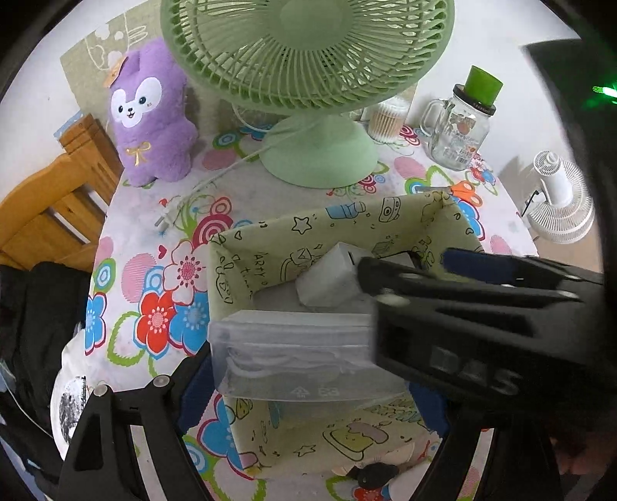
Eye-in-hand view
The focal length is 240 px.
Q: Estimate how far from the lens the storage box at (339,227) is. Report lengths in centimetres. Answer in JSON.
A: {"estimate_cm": 16.3}
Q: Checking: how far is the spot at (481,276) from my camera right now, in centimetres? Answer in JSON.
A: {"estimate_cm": 12.4}
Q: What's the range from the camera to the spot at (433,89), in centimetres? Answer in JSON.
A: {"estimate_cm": 30.7}
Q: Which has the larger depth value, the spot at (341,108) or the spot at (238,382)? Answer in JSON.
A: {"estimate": "spot at (341,108)"}
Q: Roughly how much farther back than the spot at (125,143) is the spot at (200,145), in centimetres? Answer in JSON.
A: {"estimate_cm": 11.6}
